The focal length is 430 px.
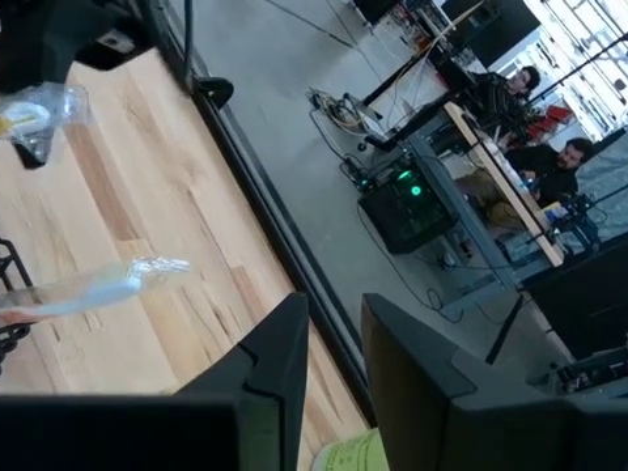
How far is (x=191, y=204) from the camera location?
0.52 m

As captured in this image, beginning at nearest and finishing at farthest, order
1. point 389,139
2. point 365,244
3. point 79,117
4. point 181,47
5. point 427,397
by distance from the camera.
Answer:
point 427,397 → point 79,117 → point 181,47 → point 365,244 → point 389,139

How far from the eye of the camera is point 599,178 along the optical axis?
11.391 feet

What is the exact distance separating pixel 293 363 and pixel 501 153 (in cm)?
328.6

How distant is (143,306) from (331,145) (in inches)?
123.31

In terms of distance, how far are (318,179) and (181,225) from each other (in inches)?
97.60

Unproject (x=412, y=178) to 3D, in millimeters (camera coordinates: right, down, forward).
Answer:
(691, -400, 3026)

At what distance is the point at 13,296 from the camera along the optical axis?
0.22 meters

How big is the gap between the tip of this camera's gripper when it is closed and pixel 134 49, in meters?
0.21

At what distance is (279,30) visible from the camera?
391.1 cm

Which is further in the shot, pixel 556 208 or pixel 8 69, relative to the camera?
pixel 556 208

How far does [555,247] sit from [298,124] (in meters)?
1.89

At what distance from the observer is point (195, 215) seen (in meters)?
0.51

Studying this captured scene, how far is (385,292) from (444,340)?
9.050ft

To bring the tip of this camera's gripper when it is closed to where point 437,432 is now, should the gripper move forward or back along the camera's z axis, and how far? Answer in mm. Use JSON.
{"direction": "back", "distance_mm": 47}

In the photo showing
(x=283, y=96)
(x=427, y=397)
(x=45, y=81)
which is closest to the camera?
(x=427, y=397)

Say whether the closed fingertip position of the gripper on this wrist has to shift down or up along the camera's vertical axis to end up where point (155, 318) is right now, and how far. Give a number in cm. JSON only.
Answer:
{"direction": "down", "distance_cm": 6.0}

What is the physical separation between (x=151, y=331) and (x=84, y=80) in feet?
1.04

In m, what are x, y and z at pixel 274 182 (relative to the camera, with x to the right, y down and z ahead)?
(-0.237, -0.311, 2.493)

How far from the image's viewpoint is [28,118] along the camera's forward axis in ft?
0.56

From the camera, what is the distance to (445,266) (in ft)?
11.51

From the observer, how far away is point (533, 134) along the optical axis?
129.81 inches

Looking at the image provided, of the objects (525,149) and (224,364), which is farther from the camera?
(525,149)

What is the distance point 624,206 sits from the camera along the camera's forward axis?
11.282 ft

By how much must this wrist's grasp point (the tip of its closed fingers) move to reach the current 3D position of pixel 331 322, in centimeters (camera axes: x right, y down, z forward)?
(1.8, 9.8, 46.5)

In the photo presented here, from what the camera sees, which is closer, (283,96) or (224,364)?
(224,364)

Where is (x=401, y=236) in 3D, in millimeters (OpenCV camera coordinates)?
(619, 5, 3075)
